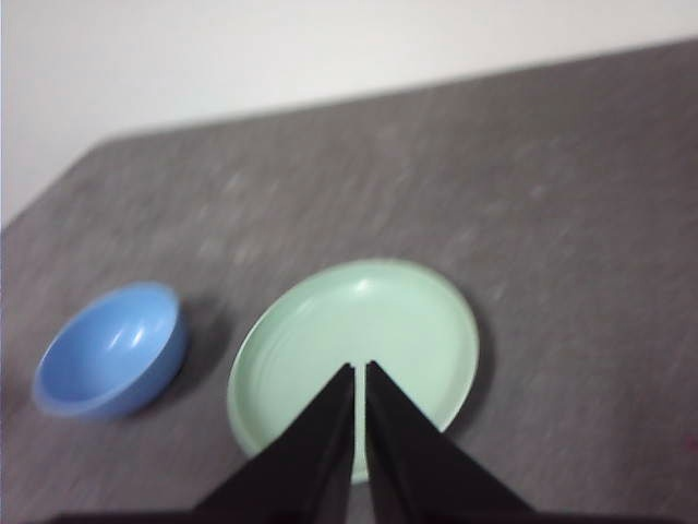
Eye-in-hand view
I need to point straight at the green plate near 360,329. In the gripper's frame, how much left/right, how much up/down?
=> The in-plane displacement from the gripper axis to the green plate near 360,329 amounts to 0.002 metres to the right and 0.137 metres down.
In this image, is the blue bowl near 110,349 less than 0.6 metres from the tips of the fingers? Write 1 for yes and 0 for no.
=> 1
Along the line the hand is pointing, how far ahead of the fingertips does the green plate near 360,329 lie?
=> Along the tool axis, the green plate near 360,329 sits beyond the tool tip by 0.270 metres.
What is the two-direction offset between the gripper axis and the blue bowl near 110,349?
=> To center the blue bowl near 110,349 on the tool axis, the gripper moves 0.244 metres to the left and 0.187 metres down.
